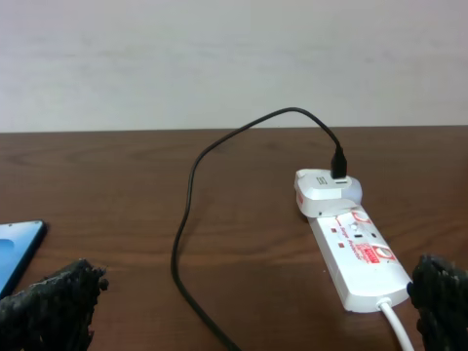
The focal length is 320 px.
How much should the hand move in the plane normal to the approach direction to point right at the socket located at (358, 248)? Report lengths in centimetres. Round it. 11 cm right; 12 cm down
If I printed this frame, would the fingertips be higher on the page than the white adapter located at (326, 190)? no
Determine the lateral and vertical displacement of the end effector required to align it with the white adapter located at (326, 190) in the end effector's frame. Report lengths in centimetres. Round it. 8 cm right; 9 cm down
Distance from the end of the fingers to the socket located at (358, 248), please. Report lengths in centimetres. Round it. roughly 24 cm
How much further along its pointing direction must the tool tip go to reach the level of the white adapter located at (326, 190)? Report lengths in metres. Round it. roughly 0.23 m
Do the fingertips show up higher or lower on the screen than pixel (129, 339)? higher
